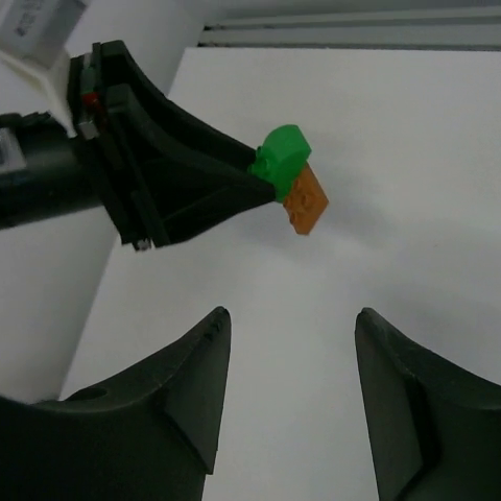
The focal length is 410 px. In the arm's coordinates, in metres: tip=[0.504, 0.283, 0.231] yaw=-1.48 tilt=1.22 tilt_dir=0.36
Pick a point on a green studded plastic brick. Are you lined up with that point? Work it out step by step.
Green studded plastic brick: pixel (285, 151)
Going straight down, the gripper lands at: (467, 347)
Offset right in the picture ≈ -0.060 m
Offset up in the picture ≈ 0.123 m
Picture right, in the arm's axes = (cos(yaw), sin(yaw)) = (cos(-1.48), sin(-1.48)) = (0.091, -0.996)
Picture up, in the arm's axes = (-sin(yaw), cos(yaw)) = (0.996, 0.091)
Move = offset right · picture right + offset up · picture up = -0.060 · (0.091, -0.996) + 0.123 · (0.996, 0.091) = (0.117, 0.071) m
Target = tip + move = (0.504, 0.283) + (0.117, 0.071) = (0.621, 0.354) m
Distance to move = √(0.117² + 0.071²) = 0.137 m
Lined up (within 0.02 m)? 0.137 ≥ 0.02, so no
